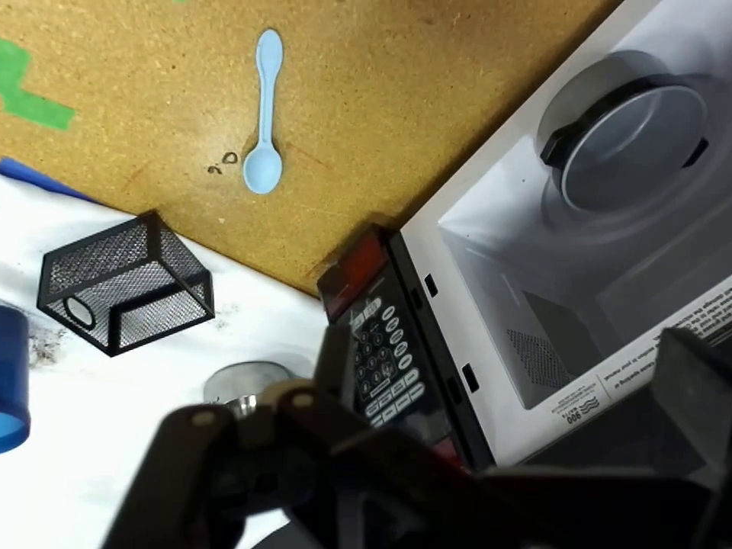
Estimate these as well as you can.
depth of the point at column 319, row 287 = 0.585 m
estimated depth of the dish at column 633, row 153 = 0.465 m
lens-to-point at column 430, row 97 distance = 0.480 m
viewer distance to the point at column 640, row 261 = 0.633 m
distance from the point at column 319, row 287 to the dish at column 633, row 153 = 0.324 m
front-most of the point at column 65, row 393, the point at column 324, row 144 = The point at column 324, row 144
